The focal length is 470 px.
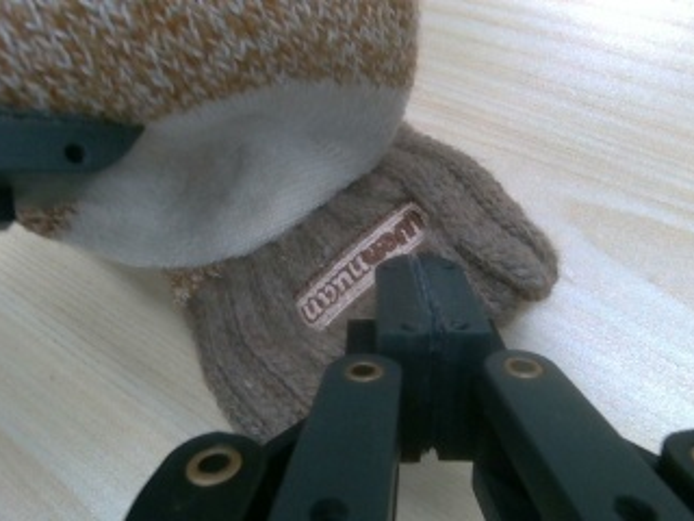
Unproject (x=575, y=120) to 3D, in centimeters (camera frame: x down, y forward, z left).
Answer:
(-4.4, 14.5, -7.2)

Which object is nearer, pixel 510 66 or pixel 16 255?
pixel 510 66

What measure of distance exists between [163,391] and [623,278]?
14.2 centimetres

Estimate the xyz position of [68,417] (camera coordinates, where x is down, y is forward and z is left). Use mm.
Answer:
(51, 157, 90)

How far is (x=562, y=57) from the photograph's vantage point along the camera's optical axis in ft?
0.503

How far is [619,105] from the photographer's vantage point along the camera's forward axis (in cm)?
14.3

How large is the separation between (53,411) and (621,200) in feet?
0.626

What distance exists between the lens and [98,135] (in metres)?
0.078

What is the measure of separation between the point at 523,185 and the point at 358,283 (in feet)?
0.203

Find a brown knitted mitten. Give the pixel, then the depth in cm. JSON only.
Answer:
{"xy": [270, 335], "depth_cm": 12.6}

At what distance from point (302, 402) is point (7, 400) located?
0.118 meters

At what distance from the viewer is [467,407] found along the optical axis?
2.82 inches

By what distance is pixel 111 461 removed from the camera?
15.0 centimetres

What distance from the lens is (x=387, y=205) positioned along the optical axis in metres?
0.137

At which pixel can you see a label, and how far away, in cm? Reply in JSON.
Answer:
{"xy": [363, 265], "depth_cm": 12.9}

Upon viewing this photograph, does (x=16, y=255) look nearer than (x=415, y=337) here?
No

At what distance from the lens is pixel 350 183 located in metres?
0.144

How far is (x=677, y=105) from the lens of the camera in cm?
13.8

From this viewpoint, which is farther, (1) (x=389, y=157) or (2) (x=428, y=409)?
(1) (x=389, y=157)
